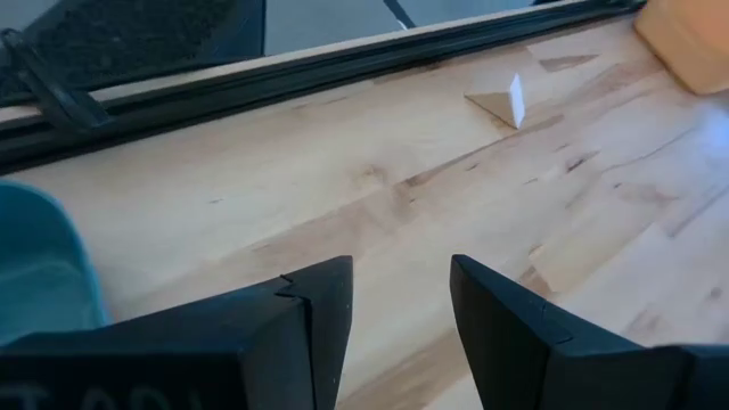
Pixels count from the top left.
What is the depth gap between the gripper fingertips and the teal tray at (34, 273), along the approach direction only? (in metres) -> 0.065 metres
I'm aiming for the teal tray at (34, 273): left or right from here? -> left
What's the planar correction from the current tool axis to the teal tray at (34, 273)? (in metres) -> left 0.179 metres / down 0.039 metres
